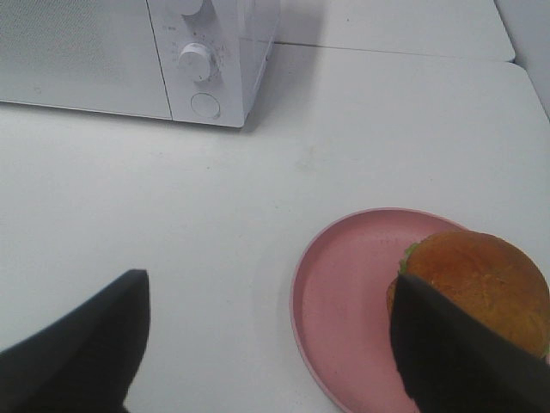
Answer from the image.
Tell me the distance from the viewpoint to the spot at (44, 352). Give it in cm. 7.4 centimeters
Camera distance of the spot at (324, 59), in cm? 66.1 centimeters
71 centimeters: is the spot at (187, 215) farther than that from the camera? no
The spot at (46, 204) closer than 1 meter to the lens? yes
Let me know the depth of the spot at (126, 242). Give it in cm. 43.4 centimeters
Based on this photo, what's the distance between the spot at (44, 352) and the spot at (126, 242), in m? 0.378 meters
